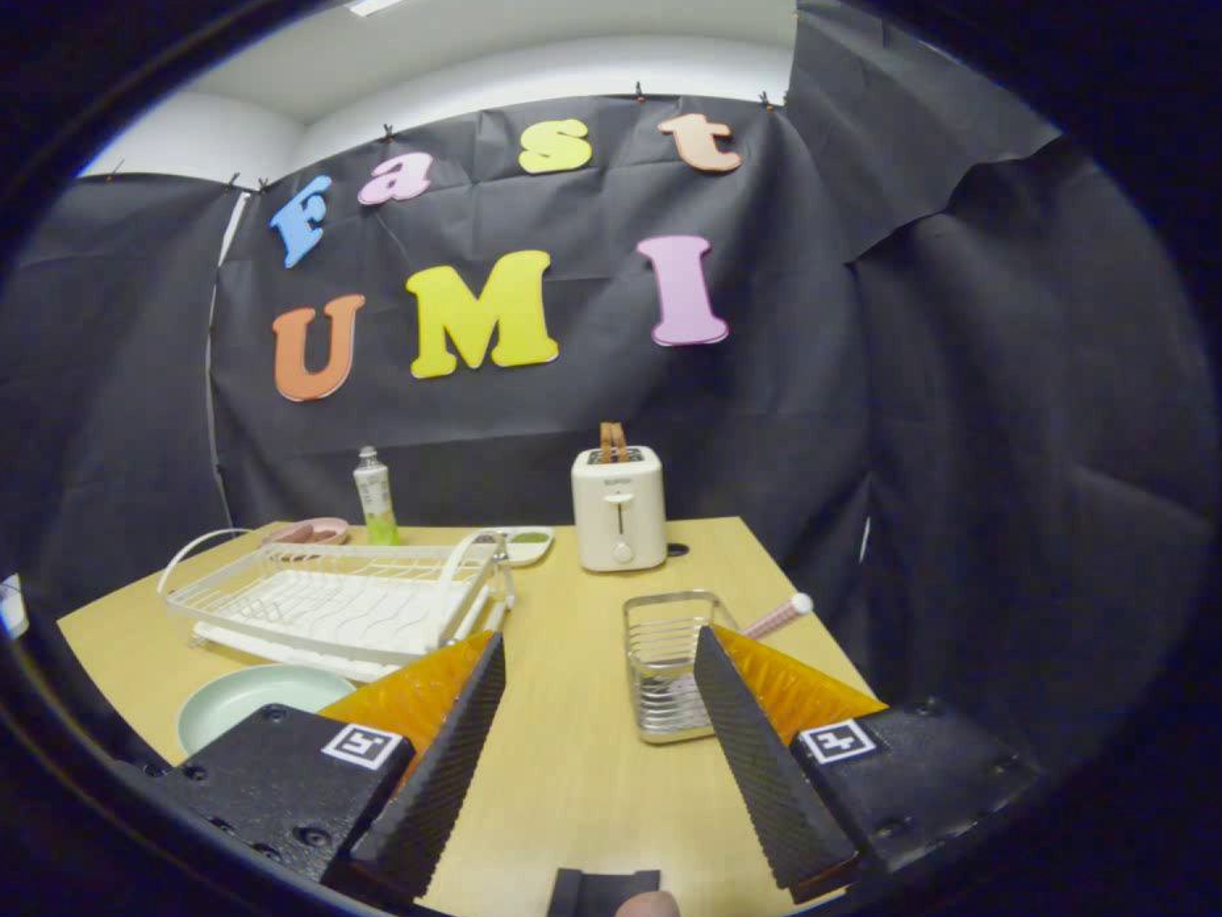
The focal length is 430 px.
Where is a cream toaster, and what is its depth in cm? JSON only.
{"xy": [620, 544], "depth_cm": 55.6}
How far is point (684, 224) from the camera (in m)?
0.805
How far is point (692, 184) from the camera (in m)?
0.781
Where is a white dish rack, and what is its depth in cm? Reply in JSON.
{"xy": [345, 609], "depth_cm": 41.4}
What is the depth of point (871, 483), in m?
0.838
